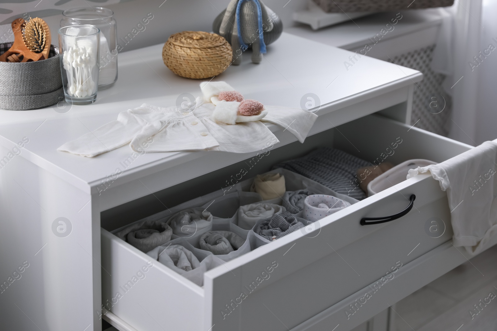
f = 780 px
is the empty glass jar at <106, 38> thinner than 0.2 m across
yes
Along the viewing direction, how far away is the empty glass jar at <106, 38>?
1.42 m
Can you tell me whether the woven basket on table at <197, 54> or the rolled gray baby clothing at <146, 234> is the bigger object?
the woven basket on table
